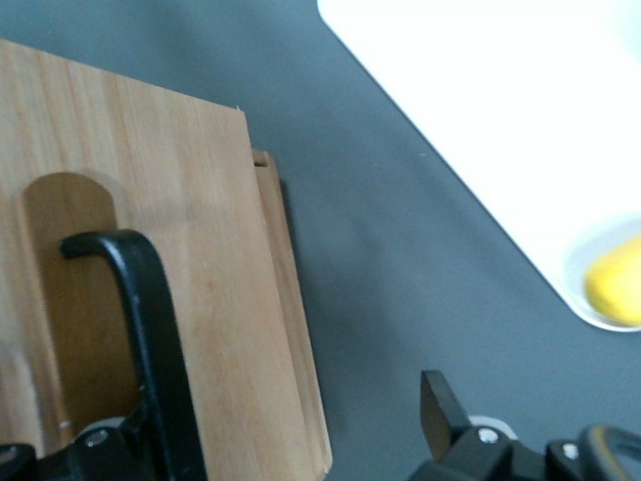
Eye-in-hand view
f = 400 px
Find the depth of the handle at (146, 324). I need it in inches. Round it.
Roughly 4 inches
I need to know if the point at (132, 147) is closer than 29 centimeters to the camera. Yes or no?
Yes
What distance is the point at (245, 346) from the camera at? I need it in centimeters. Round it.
Roughly 19 centimeters
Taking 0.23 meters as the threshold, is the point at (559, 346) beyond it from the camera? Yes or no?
Yes
